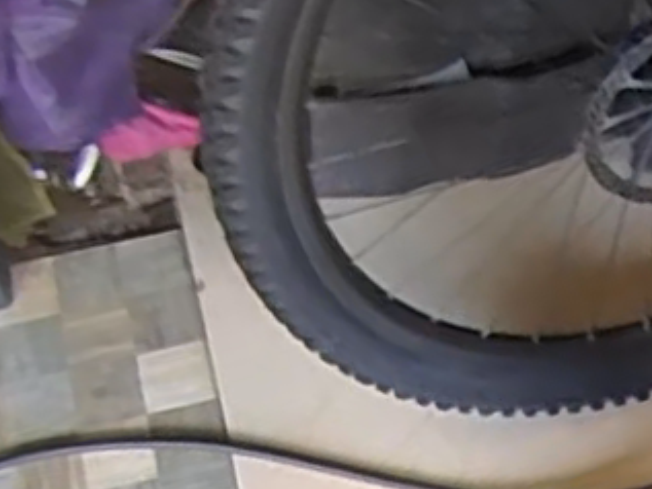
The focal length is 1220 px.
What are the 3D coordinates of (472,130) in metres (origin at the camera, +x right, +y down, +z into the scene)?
(0.143, -0.112, 1.182)

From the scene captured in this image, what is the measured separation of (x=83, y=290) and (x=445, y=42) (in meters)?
0.45

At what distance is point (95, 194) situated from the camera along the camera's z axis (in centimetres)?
137.3

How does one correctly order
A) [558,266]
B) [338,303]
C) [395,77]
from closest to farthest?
[338,303]
[395,77]
[558,266]

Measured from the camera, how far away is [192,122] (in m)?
1.32

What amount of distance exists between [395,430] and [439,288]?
0.18 metres

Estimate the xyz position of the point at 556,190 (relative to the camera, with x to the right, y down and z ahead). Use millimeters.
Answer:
(201, -47, 1050)

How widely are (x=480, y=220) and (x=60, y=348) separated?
0.45 m

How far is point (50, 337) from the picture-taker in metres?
1.23

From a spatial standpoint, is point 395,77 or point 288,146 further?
point 395,77

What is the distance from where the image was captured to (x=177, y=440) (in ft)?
3.86

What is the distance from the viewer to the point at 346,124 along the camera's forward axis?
45.35 inches

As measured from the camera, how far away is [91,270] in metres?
1.26

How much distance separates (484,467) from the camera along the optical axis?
1.16 m

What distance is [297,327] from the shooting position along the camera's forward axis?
39.75 inches

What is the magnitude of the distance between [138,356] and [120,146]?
0.815 ft

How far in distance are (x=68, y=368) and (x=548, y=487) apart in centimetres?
47.8

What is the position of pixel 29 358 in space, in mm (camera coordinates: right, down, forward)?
(-291, 112, 1220)

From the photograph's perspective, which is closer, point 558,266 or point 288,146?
point 288,146

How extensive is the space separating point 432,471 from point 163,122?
1.541 ft

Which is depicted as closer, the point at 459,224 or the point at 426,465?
the point at 459,224

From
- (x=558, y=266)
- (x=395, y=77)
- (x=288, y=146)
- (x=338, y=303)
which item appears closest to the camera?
(x=288, y=146)

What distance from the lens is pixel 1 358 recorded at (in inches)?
48.45
